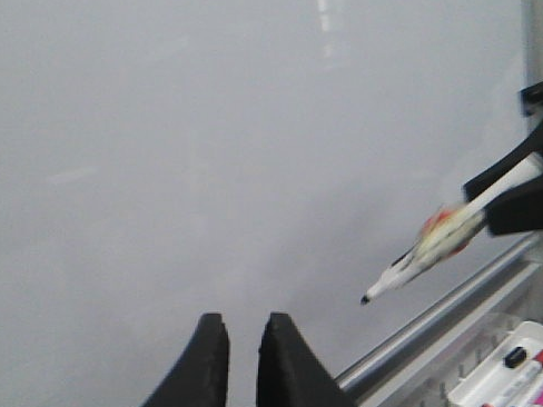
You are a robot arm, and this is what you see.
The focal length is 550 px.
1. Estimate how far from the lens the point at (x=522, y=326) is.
approximately 746 mm
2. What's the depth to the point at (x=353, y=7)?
approximately 433 mm
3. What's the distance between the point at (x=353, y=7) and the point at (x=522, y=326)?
approximately 517 mm
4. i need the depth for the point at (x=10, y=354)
approximately 285 mm
